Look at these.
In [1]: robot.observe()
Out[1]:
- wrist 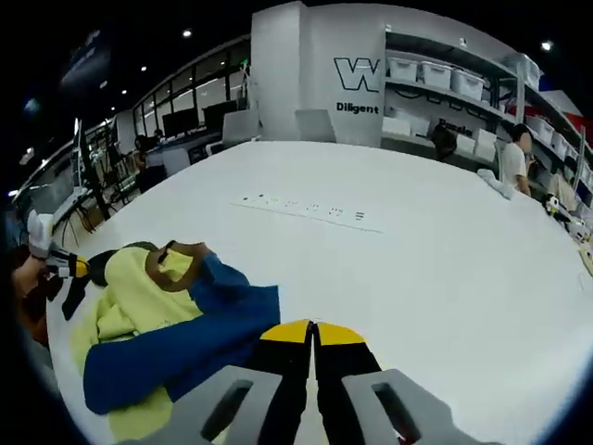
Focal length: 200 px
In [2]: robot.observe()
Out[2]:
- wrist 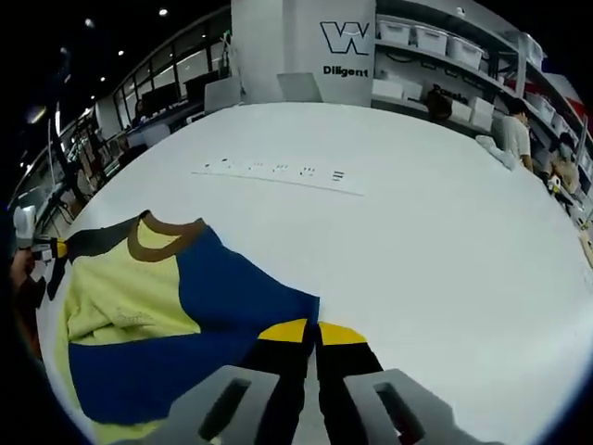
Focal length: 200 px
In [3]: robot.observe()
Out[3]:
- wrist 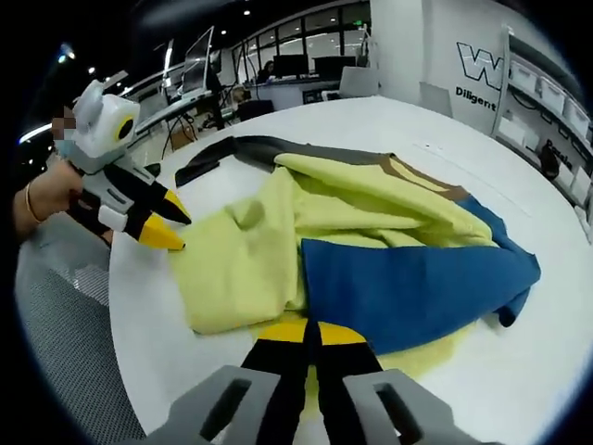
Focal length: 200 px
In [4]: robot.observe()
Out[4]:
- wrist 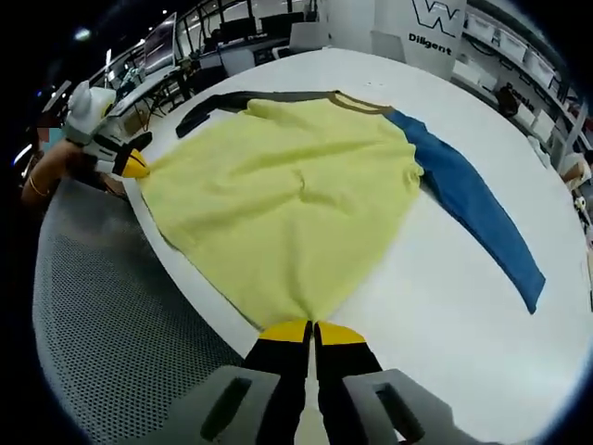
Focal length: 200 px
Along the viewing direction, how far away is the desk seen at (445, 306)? 0.15 m
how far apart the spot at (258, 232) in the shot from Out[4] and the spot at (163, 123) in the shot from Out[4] 0.51 m
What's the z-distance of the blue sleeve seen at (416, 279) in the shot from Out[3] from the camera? 0.12 m
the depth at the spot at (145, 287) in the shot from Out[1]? 0.16 m
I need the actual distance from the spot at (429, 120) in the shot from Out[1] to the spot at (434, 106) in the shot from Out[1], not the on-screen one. 0.33 m
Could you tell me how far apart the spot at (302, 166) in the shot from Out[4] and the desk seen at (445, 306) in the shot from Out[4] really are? 0.23 m
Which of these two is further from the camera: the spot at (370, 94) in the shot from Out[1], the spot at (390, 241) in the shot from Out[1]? the spot at (370, 94) in the shot from Out[1]
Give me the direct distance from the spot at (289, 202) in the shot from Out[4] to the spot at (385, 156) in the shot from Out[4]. 0.14 m
